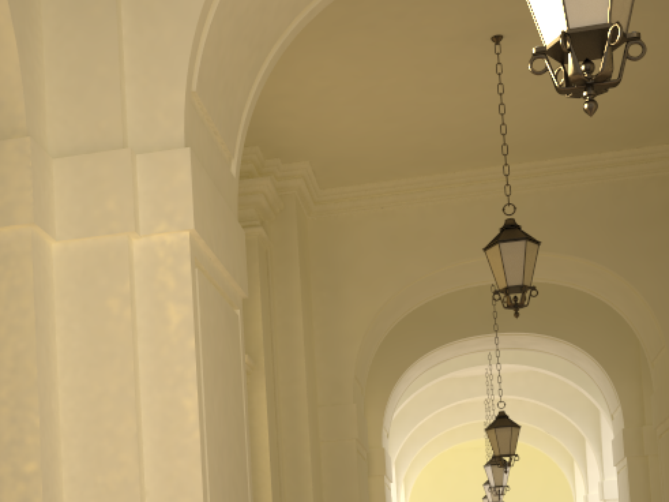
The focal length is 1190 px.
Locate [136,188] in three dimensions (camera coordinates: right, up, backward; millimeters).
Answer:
(-1009, 317, -6247)

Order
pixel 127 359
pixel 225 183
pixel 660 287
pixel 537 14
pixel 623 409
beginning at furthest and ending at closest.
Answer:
1. pixel 623 409
2. pixel 660 287
3. pixel 225 183
4. pixel 127 359
5. pixel 537 14

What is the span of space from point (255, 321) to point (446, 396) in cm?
1551

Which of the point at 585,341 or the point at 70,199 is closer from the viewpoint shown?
the point at 70,199

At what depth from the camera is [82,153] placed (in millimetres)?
6290

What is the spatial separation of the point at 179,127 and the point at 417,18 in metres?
5.13

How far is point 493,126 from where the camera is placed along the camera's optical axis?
13.6m

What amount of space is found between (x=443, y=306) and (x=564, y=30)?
1489 centimetres

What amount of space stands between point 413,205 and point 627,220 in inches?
96.3

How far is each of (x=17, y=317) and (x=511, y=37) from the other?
6.96 meters

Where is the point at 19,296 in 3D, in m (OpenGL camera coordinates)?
(-1.53, -0.20, -5.80)

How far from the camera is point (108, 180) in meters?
6.19

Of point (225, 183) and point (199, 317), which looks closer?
point (199, 317)

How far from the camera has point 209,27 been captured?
670 cm

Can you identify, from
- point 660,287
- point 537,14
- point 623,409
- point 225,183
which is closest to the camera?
point 537,14

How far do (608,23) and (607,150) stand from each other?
411 inches

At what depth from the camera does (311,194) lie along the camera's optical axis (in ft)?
48.4

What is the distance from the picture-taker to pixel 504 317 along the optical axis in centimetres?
1907

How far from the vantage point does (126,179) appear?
618cm

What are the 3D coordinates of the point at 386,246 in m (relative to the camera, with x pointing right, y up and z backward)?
(0.61, 0.04, -14.93)

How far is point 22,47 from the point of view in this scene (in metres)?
6.14

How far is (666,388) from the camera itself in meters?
14.2

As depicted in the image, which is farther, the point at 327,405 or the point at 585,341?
the point at 585,341
